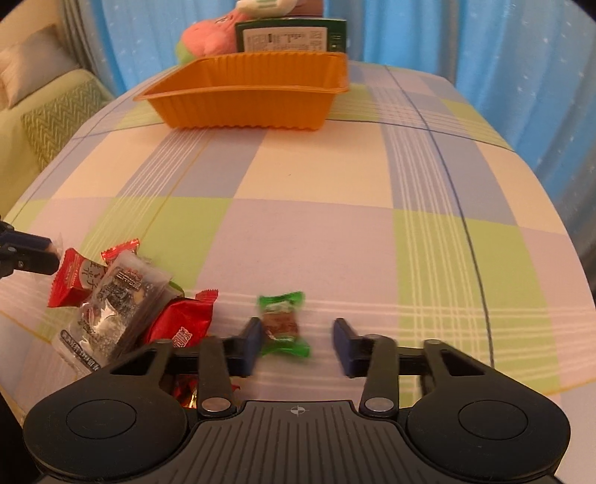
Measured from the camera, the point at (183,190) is 26.3 centimetres away.
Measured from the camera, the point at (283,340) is 15.8 centimetres away.
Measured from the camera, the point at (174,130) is 35.0 centimetres away.
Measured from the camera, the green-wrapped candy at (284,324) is 16.3 centimetres away.
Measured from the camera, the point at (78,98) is 79.4 centimetres away.
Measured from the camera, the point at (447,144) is 31.0 centimetres away.
